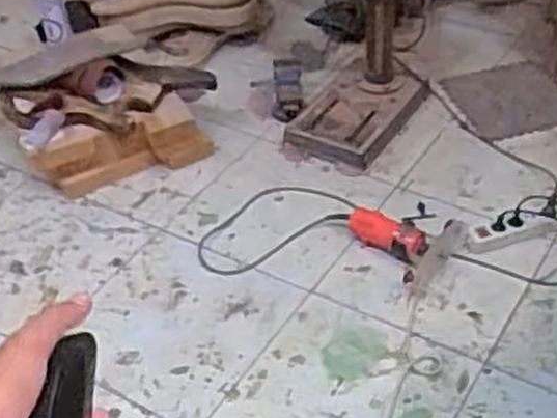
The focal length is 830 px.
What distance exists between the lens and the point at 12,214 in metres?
1.936

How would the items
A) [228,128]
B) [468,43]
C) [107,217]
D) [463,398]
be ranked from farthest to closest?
[468,43]
[228,128]
[107,217]
[463,398]

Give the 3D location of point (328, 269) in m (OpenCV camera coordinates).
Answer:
(0.106, 0.128, 1.750)

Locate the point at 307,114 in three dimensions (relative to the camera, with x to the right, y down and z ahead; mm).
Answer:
(74, -232, 2058)

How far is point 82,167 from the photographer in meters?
1.988

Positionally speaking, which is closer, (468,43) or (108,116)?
(108,116)

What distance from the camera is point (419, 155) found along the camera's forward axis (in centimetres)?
198.8

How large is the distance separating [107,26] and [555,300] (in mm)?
1367

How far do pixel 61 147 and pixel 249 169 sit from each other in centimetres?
42.5

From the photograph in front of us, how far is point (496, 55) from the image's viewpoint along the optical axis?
2291 millimetres

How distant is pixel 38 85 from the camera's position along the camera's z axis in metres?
1.963

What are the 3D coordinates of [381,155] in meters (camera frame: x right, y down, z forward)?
(0.249, -0.130, 1.992)

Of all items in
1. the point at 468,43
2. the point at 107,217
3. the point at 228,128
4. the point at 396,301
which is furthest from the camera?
the point at 468,43

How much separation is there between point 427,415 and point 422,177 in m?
0.656

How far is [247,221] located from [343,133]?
1.100 feet

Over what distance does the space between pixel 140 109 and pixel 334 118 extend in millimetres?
457

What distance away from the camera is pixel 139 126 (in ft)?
6.504

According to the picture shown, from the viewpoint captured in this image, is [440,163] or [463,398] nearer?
[463,398]

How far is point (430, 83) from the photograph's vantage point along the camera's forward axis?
7.236 ft

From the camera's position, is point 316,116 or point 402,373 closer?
point 402,373

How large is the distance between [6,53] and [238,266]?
104.2 centimetres

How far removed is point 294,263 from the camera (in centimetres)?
178.6

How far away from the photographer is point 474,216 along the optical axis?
1.819 m
